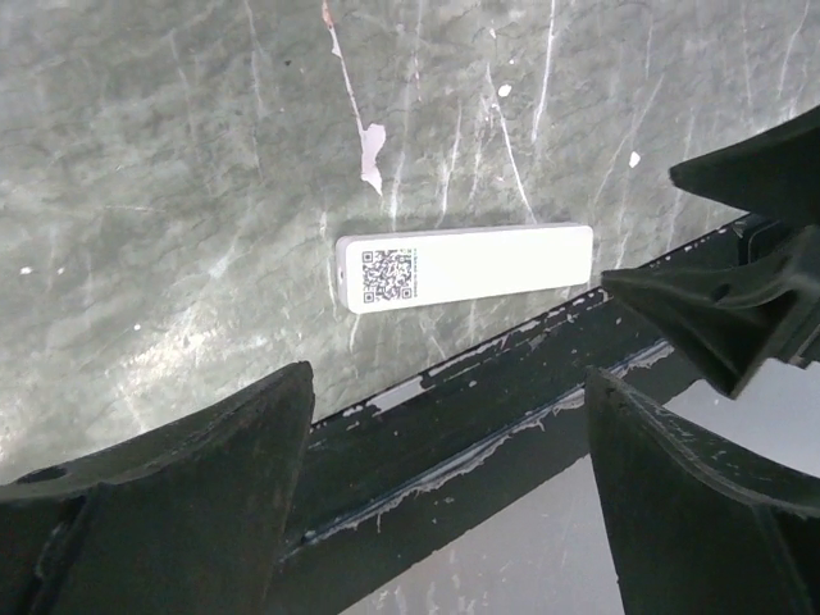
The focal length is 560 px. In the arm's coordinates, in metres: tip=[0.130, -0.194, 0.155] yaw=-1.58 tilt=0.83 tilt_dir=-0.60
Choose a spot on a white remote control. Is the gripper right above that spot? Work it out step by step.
White remote control: at (404, 269)
Spot straight below the gripper: (303, 286)
Offset right in the image ≈ 0.044 m
Offset up in the image ≈ 0.008 m
Image right, in the arm's axes = (cos(yaw), sin(yaw)) = (cos(-1.58), sin(-1.58)) = (-0.009, -1.000)
Image up, in the arm's axes = (-sin(yaw), cos(yaw)) = (1.000, -0.009)
Move = offset right × image right + offset up × image up = 0.044 × (-0.009, -1.000) + 0.008 × (1.000, -0.009) = (0.008, -0.044) m
New position = tip + move = (0.130, -0.194) + (0.008, -0.044) = (0.138, -0.238) m
Distance to move = √(0.008² + (-0.044)²) = 0.045 m
Lined up (within 0.02 m)? 0.045 ≥ 0.02, so no
